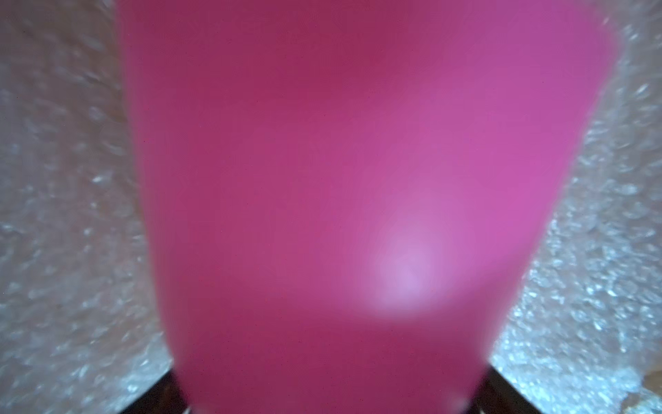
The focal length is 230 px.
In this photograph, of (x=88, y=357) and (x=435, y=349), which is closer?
(x=435, y=349)

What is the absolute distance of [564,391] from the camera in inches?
5.38

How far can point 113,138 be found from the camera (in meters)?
0.09

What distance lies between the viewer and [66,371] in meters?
0.12

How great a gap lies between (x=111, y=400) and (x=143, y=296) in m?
0.06

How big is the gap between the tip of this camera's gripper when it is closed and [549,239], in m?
0.11

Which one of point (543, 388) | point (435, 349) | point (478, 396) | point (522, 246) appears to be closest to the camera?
point (478, 396)

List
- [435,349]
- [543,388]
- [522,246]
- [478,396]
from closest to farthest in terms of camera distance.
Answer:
[478,396] → [435,349] → [522,246] → [543,388]

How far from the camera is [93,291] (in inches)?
4.19

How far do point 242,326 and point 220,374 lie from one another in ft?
0.06

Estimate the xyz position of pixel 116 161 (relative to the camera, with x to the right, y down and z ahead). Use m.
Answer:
(-0.089, -0.015, 0.094)

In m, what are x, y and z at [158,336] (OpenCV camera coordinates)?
(-0.086, 0.062, 0.114)

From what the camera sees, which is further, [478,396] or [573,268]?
[573,268]

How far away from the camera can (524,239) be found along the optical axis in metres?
0.11

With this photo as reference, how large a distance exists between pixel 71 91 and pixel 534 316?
231mm

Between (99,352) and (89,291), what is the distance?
32 mm

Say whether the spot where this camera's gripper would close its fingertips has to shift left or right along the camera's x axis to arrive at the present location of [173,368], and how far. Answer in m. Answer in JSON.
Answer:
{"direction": "left", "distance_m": 0.048}

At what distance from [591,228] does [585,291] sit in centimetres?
3.3

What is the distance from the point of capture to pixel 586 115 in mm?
103

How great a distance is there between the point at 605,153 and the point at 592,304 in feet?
0.25

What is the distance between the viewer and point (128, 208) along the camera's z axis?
99 mm

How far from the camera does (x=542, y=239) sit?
0.371 ft

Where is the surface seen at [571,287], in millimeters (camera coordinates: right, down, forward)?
(124, 42, 121)

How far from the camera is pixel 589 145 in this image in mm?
105

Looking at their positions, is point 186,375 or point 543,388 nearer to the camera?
point 186,375

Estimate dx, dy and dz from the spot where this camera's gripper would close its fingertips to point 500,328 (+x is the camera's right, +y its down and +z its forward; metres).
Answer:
(0.088, 0.013, 0.027)

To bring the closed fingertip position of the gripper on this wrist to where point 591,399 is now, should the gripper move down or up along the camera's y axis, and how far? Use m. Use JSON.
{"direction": "down", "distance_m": 0.062}
